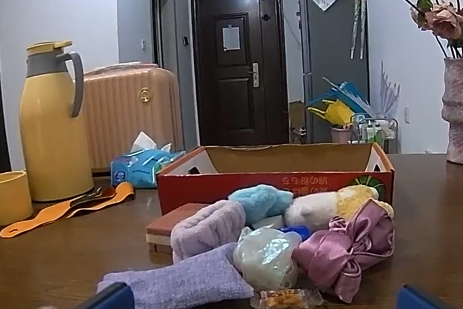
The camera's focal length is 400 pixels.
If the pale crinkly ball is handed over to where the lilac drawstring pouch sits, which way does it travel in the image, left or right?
left
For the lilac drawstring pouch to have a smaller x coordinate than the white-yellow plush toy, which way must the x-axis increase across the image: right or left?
right
